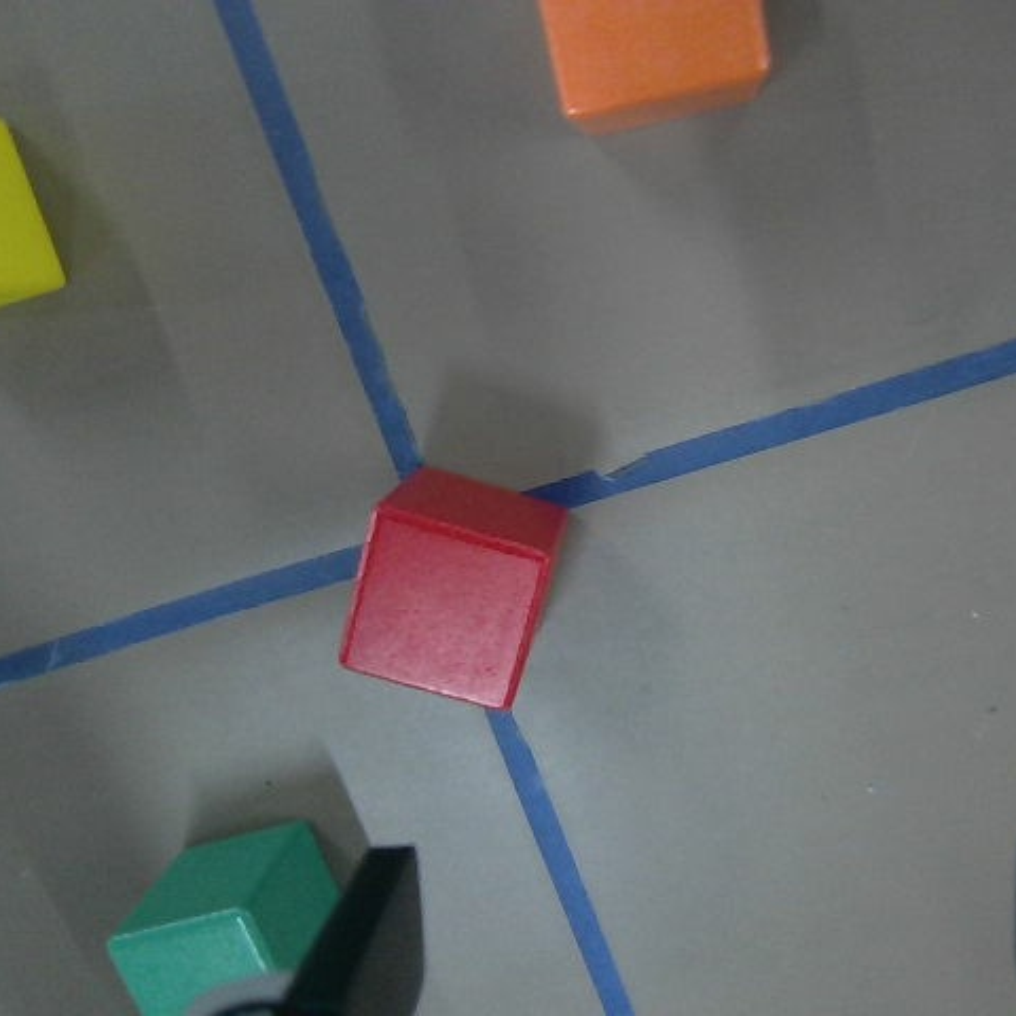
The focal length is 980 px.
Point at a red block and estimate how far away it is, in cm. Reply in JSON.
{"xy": [458, 555], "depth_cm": 25.8}
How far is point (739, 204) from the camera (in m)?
0.279
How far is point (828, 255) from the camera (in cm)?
28.2
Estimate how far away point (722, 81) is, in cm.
22.9
